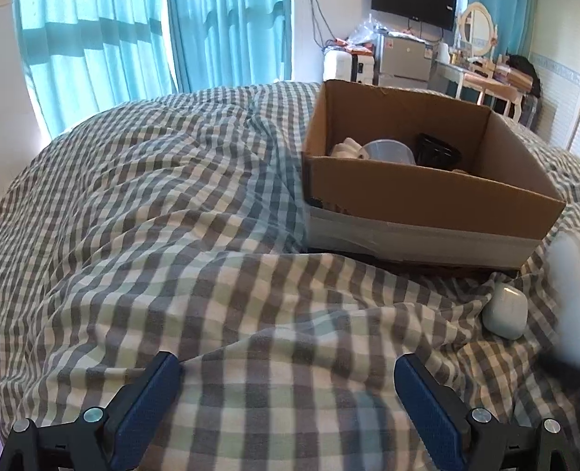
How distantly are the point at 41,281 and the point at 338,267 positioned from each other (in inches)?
12.39

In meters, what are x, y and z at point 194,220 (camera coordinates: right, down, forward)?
(-0.066, -0.012, 0.195)

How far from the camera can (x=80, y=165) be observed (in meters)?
0.326

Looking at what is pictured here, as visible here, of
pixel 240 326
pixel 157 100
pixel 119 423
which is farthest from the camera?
pixel 157 100

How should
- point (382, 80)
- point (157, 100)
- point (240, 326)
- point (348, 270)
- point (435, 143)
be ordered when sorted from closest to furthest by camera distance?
point (240, 326) < point (348, 270) < point (435, 143) < point (157, 100) < point (382, 80)

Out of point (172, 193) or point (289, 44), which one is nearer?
point (172, 193)

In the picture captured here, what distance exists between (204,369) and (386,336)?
0.304ft

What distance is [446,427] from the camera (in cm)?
5.7

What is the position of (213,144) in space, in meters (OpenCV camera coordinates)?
(-0.099, -0.121, 0.358)

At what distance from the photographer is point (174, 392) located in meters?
0.089

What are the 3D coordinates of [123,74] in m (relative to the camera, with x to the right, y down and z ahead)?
(-0.832, -0.866, 1.129)

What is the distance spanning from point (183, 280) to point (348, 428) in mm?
100

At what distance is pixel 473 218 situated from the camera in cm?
18.1

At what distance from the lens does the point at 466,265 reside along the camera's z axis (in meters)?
0.218

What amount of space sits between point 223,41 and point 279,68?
0.508 m

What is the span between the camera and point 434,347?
0.494 ft

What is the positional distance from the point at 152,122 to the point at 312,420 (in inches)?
16.75

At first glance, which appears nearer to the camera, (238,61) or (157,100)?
(157,100)

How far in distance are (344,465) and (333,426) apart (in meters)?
0.017

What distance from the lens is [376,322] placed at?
136mm

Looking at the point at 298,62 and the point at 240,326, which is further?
the point at 298,62

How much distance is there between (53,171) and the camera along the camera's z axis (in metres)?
0.344

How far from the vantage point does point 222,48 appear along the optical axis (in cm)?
188.0
